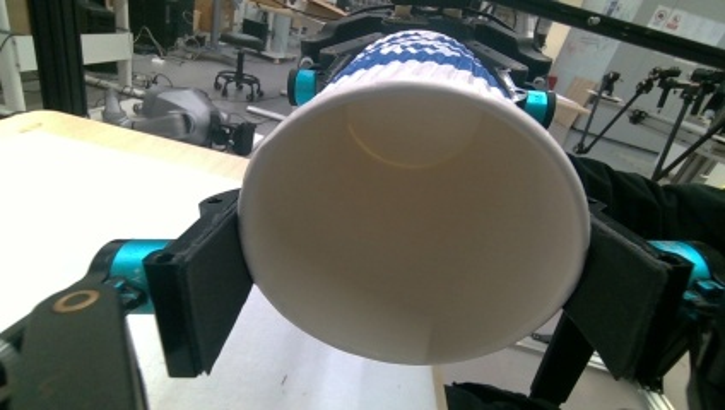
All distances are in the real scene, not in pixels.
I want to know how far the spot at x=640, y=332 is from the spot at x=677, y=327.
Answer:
0.6cm.
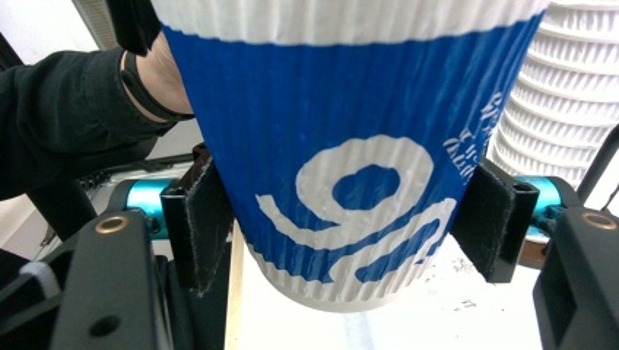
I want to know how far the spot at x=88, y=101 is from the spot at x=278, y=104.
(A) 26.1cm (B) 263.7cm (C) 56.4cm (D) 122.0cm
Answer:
A
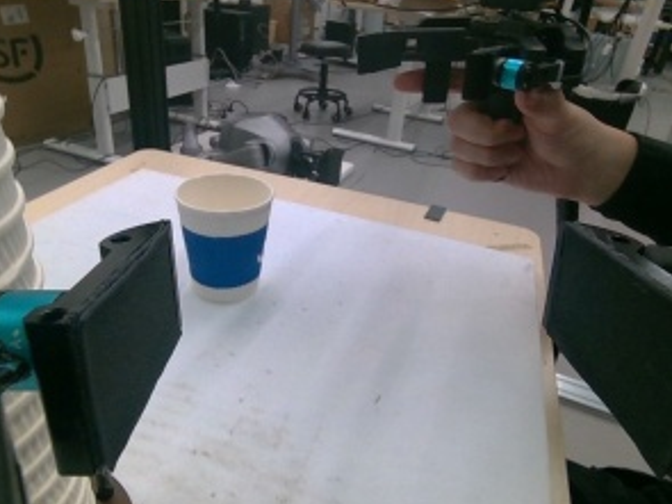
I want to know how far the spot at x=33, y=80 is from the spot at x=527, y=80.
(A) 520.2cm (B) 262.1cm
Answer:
B
